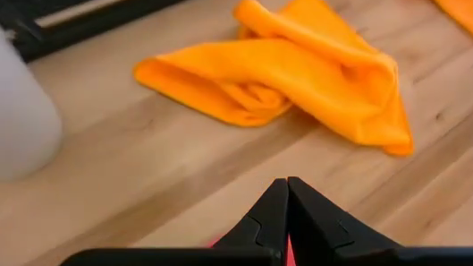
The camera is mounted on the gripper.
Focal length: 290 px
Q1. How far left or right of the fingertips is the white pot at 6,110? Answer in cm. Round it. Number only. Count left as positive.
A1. +18

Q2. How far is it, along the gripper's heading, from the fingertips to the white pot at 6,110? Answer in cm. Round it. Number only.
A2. 9

